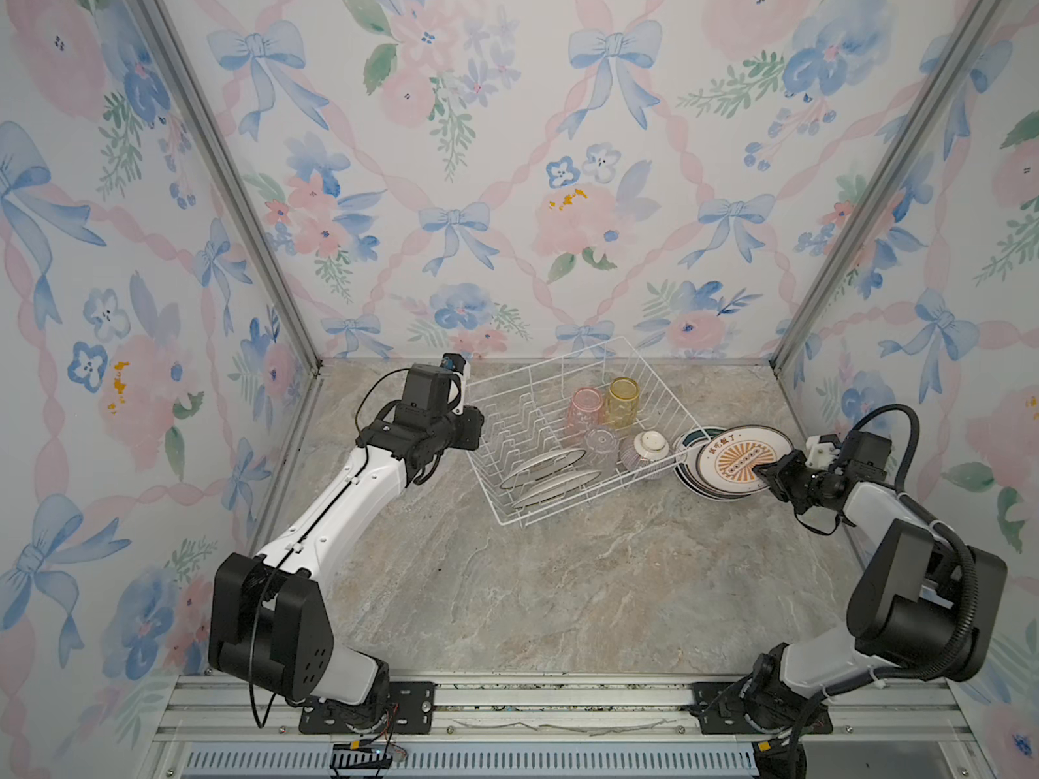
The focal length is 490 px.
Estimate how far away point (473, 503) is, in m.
0.982
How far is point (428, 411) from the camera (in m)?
0.636
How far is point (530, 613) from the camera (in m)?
0.850
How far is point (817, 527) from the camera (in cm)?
76.4
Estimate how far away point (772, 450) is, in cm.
93.8
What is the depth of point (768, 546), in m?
0.925
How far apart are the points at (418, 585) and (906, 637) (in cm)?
69.6
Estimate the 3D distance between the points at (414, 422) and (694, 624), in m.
0.599
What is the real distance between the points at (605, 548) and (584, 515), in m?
0.076
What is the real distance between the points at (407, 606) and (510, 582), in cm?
18.6
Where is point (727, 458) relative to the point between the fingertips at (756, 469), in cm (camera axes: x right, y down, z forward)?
-3.5, -1.7, 4.6
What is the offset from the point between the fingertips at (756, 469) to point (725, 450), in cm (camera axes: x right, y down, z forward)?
-3.0, -3.2, 6.6
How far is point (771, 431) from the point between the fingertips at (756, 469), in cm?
9.3
